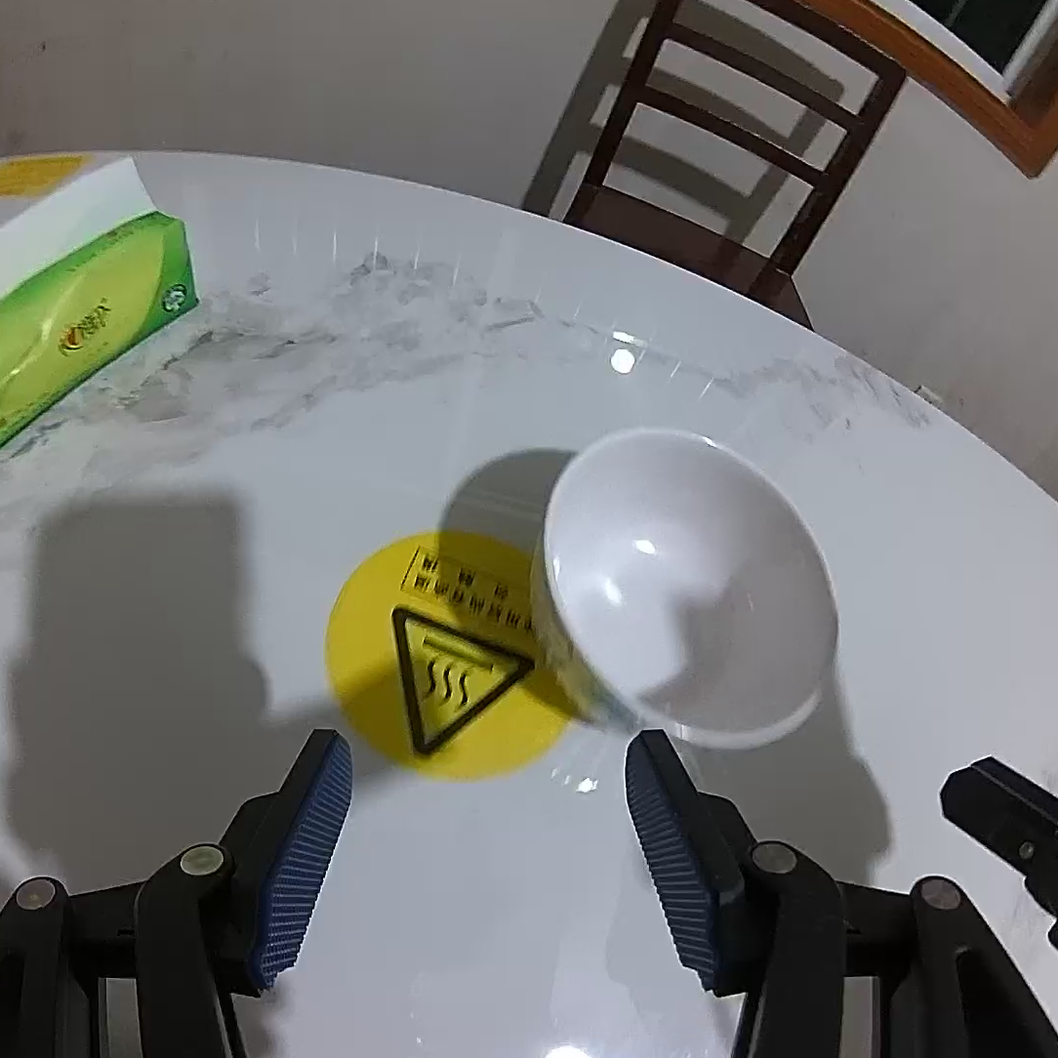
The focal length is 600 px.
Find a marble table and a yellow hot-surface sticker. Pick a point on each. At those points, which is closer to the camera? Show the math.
Marble table: pixel (8, 707), depth: about 17.0 cm
Yellow hot-surface sticker: pixel (432, 658), depth: about 21.9 cm
Depths: 17.0 < 21.9
Answer: marble table
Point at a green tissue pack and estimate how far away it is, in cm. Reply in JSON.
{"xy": [57, 330], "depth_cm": 19.5}
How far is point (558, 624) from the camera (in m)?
0.17
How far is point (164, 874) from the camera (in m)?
0.07
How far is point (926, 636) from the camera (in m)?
0.29
